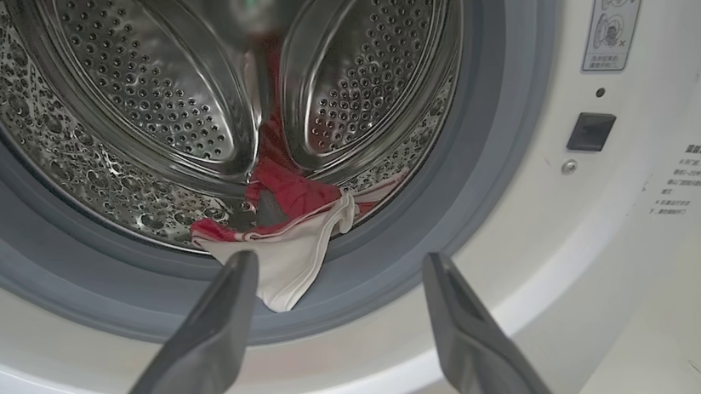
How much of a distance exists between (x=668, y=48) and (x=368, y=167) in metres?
0.416

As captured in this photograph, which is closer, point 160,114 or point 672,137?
point 672,137

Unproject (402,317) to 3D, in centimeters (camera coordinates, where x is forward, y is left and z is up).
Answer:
(29.5, -3.8, -8.7)

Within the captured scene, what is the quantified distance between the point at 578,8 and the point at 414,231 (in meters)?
0.148

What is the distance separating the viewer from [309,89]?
569 millimetres

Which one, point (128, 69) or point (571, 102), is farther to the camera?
point (128, 69)

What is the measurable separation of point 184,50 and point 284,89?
0.436 feet

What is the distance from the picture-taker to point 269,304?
290 millimetres

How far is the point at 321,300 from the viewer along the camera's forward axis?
0.968 feet

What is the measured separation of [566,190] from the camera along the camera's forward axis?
0.812 ft

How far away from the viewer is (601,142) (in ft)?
0.759

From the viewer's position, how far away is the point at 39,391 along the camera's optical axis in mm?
271

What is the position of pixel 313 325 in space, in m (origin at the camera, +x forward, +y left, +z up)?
(0.298, 0.027, -0.094)

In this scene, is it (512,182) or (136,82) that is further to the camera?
(136,82)

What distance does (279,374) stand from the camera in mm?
312

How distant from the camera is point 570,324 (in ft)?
1.005

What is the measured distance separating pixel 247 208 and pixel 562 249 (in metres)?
0.423
